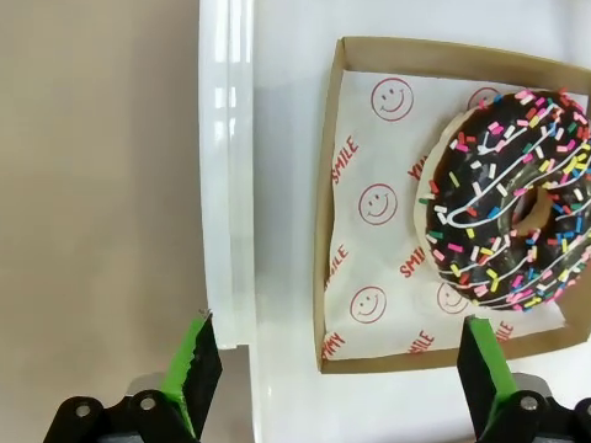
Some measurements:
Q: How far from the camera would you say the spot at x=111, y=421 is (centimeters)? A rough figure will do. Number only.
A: 10
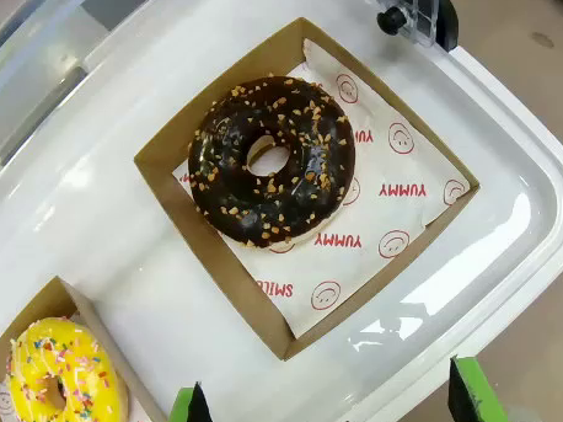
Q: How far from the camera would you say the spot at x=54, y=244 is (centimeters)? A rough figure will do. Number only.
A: 29
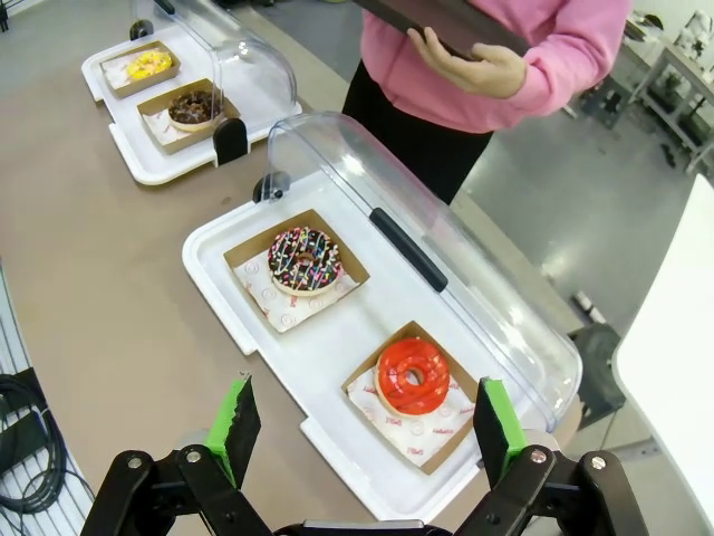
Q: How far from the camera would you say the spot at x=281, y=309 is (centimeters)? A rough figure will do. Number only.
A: 49
